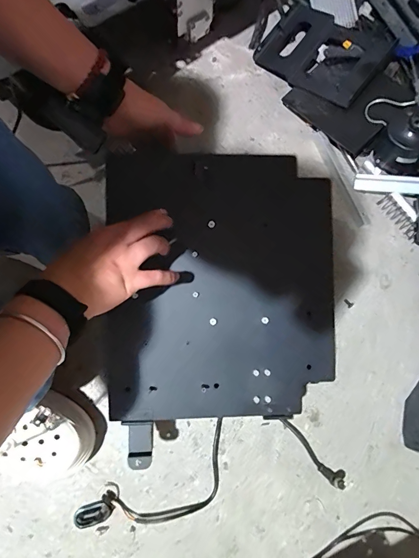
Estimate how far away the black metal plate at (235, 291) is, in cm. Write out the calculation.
Edge pixels: (218, 153), (218, 418)
True size ~ 33.8 cm
Size in pixels = 418 - 153 = 265 px
Focal length ~ 360 px
Depth = focal length * true size / size in pixels = 360 * 33.8 / 265 = 45.9 cm
